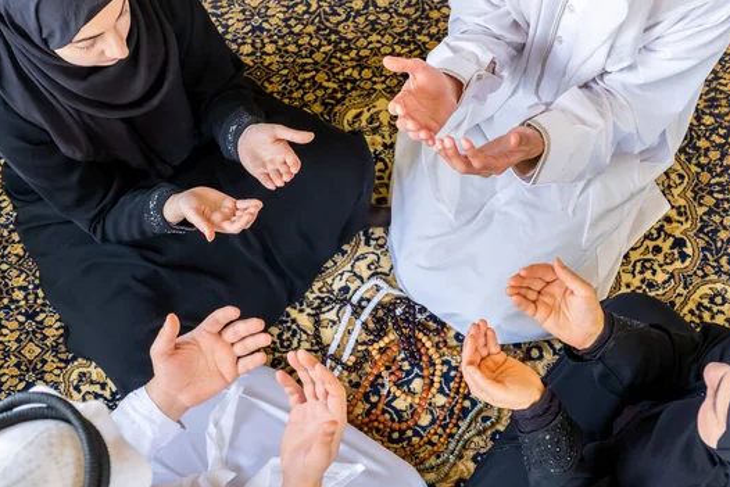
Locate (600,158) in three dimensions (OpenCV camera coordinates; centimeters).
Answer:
(41, -15, 119)

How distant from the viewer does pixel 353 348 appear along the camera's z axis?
5.10 ft

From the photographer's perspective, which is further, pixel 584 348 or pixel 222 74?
pixel 222 74

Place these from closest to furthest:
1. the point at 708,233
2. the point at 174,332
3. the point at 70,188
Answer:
1. the point at 174,332
2. the point at 70,188
3. the point at 708,233

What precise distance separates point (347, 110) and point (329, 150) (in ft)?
1.35

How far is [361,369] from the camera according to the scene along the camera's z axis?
154cm

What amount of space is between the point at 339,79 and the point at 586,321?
3.44 ft

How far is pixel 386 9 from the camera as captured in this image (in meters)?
1.95

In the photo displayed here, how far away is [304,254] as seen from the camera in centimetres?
145

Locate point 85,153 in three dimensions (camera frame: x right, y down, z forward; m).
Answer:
(-0.51, -0.16, 1.23)

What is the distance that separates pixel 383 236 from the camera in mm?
1658

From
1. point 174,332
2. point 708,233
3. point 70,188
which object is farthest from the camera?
point 708,233

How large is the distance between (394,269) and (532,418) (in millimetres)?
625

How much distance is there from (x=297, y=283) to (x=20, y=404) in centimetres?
82

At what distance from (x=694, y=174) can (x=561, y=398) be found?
776mm

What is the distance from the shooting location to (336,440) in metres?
1.02

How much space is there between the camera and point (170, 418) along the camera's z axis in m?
1.02

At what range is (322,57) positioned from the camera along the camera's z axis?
1.89 m

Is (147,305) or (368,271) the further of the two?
(368,271)

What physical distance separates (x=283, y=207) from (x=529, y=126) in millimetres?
537

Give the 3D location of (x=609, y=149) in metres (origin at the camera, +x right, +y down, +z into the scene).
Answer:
(0.43, -0.17, 1.19)

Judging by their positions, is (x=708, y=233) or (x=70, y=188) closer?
(x=70, y=188)

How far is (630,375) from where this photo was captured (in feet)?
3.58
